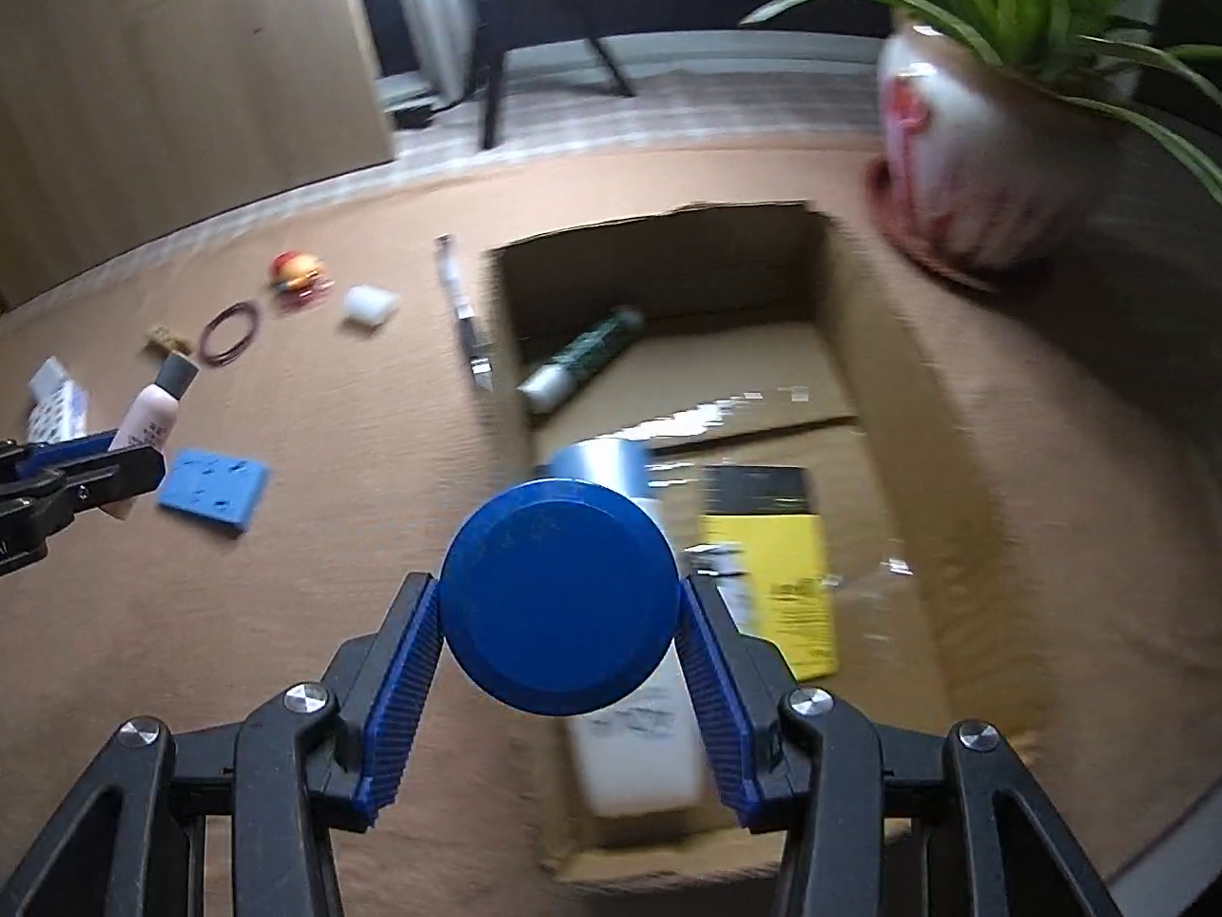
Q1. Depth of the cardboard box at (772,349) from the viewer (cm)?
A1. around 28.0cm

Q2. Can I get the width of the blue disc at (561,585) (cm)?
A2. around 4.7cm

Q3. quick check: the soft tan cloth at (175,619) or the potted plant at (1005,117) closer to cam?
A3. the potted plant

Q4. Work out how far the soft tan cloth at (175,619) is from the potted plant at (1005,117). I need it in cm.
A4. around 49.3cm

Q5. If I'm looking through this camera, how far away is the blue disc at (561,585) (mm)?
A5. around 109mm

